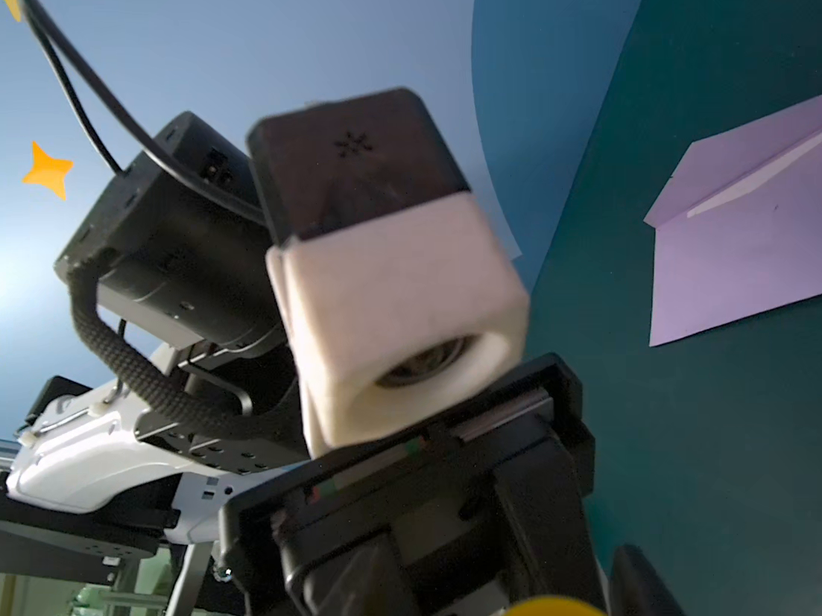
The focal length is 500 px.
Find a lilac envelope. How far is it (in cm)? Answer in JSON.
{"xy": [798, 202], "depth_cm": 33.6}
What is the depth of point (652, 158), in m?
0.52
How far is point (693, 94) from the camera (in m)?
0.48
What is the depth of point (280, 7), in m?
0.57
